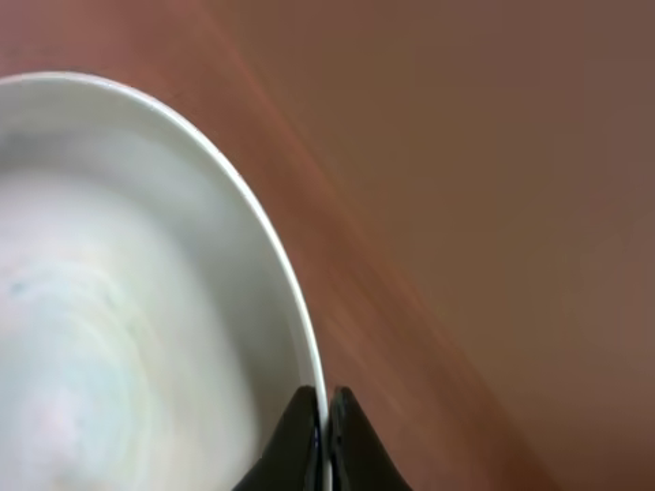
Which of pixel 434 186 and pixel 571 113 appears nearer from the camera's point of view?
pixel 571 113

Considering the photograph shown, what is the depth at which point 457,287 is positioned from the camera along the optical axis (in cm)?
59.9

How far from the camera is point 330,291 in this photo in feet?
1.67

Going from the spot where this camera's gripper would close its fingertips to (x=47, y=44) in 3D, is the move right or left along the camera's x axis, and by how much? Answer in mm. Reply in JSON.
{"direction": "left", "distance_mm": 230}

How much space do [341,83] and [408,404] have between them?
38.6 centimetres

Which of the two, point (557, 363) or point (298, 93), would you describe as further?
point (557, 363)

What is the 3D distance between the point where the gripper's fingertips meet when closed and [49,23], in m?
0.42

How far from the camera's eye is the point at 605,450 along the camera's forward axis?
680mm

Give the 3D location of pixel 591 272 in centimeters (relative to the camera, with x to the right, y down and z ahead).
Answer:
(30.6, 3.1, 51.4)

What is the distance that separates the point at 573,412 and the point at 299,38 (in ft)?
2.11

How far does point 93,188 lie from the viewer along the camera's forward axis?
12.9 cm

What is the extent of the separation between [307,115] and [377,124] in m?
0.09

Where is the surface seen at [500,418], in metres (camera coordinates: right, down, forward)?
(0.273, 0.273, 0.701)

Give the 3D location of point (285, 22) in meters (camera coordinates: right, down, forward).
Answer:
(-0.045, -0.241, 0.475)

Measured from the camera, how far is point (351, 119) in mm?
514

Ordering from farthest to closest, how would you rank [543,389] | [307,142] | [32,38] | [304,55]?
[543,389] > [307,142] > [304,55] > [32,38]

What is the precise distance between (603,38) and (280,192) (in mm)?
340

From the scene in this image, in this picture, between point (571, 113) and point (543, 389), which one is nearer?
point (571, 113)

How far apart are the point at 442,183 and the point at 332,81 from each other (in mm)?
172

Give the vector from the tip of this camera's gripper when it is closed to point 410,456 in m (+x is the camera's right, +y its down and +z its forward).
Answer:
(0.096, 0.207, 0.412)

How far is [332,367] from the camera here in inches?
18.34

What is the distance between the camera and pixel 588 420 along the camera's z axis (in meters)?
0.65

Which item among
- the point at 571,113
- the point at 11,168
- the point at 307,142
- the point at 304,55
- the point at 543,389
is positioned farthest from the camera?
the point at 543,389

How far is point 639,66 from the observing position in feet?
1.26

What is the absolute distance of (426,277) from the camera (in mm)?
609

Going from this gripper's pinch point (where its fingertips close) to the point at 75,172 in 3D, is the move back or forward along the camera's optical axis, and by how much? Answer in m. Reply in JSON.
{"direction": "forward", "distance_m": 0.033}

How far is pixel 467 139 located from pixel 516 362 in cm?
34.7
